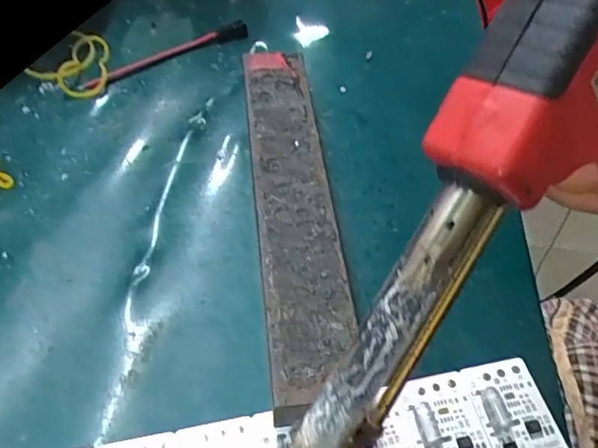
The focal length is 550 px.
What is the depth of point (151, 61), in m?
0.30
